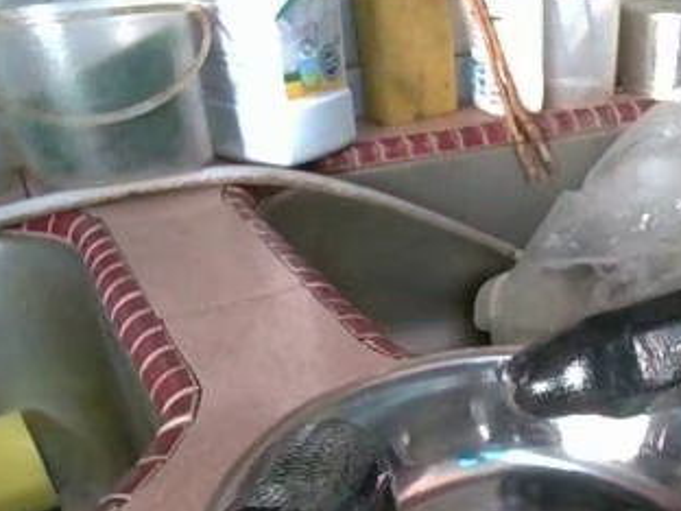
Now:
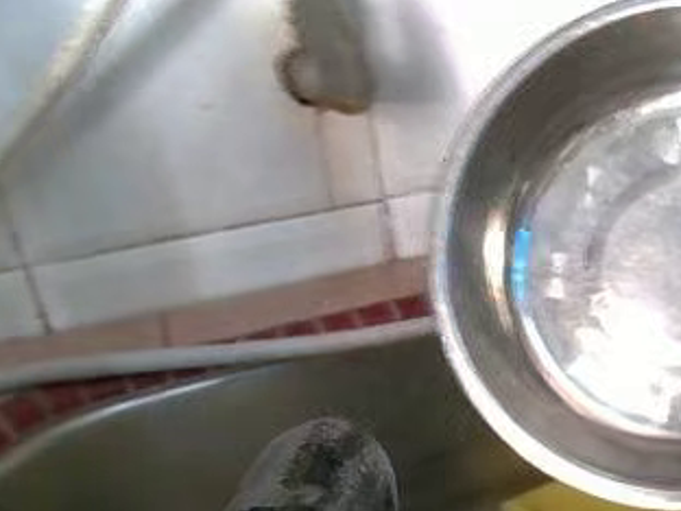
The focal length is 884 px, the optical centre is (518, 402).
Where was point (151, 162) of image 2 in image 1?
out of view
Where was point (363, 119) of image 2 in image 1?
out of view
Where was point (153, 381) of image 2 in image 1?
out of view
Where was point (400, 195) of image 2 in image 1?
out of view
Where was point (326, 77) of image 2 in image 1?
out of view
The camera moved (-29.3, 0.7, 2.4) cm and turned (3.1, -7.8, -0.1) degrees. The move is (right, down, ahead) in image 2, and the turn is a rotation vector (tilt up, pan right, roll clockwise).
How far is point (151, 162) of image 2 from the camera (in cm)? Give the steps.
In image 1: out of view, so can't triangulate
Depth ≈ 44.6 cm
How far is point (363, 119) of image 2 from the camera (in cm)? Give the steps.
In image 1: out of view, so can't triangulate
Depth ≈ 48.0 cm
